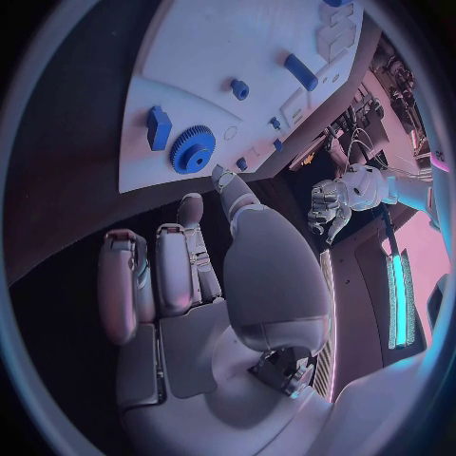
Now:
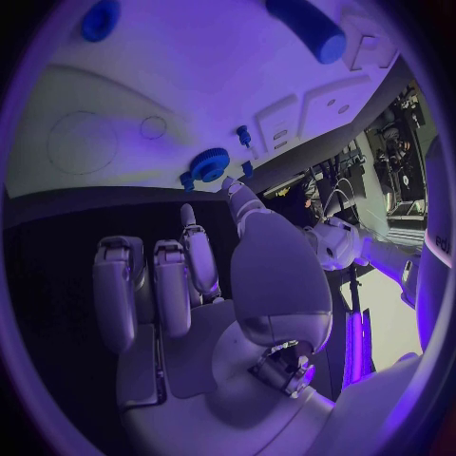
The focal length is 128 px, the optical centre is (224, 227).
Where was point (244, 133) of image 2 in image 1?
[275, 121]
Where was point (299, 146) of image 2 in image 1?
[312, 114]
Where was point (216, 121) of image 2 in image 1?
[260, 119]
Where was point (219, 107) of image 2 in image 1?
[262, 112]
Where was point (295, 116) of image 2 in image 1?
[304, 98]
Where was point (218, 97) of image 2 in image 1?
[262, 107]
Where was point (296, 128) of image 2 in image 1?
[307, 105]
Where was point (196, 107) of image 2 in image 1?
[252, 116]
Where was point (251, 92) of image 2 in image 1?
[277, 98]
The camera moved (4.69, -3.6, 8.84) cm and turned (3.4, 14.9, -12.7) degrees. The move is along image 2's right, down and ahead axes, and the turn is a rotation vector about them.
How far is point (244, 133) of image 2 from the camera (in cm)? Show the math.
In image 1: (275, 121)
Lens distortion: too large to triangulate
Depth by eye ≈ 13.3 cm
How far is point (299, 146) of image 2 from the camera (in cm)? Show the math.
In image 1: (312, 114)
Lens distortion: too large to triangulate
Depth by eye ≈ 25.0 cm
